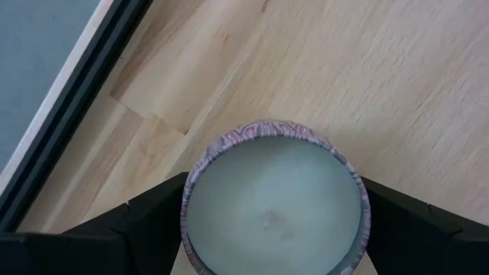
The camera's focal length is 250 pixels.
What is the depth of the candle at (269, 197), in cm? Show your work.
Actual size ~ 5.9 cm
Endpoints: (182, 197), (367, 197)
Size in pixels = 367 - 182 = 185 px
Distance from the camera = focal length * actual size / size in pixels = 250 * 5.9 / 185 = 8.0 cm
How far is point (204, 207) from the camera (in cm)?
8.1
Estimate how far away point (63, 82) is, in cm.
22.9
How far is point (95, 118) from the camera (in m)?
0.25
